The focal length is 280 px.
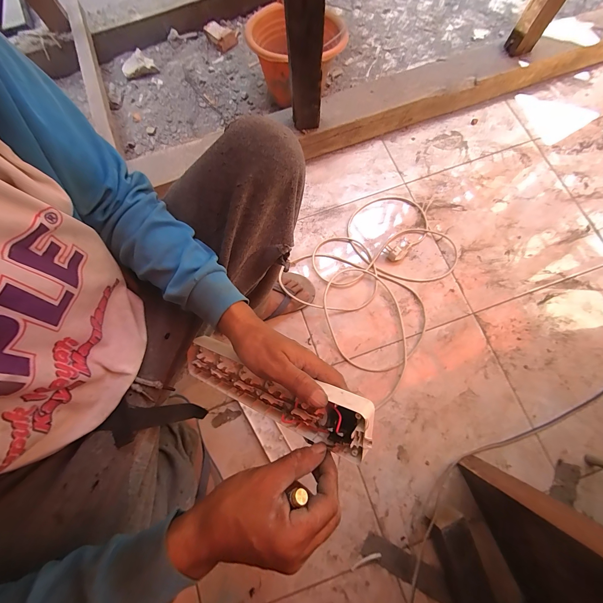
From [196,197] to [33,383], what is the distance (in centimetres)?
24.9

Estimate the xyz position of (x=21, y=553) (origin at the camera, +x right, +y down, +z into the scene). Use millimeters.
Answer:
(-292, 263, 289)

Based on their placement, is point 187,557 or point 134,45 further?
point 134,45

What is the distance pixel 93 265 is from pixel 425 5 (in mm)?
1349

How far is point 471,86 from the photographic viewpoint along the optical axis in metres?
0.780

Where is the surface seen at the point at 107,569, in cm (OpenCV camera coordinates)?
(-15.1, 20.8, 21.5)

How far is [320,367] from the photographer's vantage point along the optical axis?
29.5 cm

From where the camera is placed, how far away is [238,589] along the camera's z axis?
574 millimetres

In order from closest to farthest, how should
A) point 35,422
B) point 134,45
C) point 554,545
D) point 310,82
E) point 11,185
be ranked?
1. point 11,185
2. point 35,422
3. point 554,545
4. point 310,82
5. point 134,45

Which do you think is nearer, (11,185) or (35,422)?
(11,185)

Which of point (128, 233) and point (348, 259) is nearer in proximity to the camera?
point (128, 233)

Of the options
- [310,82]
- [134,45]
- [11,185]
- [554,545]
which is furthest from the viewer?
[134,45]

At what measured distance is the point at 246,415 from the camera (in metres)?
0.657

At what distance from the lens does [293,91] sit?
644 mm

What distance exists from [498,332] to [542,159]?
1.770 ft

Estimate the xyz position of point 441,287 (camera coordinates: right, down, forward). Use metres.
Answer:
(0.362, -0.037, 0.718)

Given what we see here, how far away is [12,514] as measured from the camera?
316mm

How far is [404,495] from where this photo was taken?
609mm

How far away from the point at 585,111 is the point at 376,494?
123.4 centimetres

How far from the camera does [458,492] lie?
1.965 ft

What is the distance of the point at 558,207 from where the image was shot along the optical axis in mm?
761

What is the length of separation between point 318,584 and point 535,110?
1371 millimetres

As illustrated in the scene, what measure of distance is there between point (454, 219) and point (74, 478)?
91.3 cm
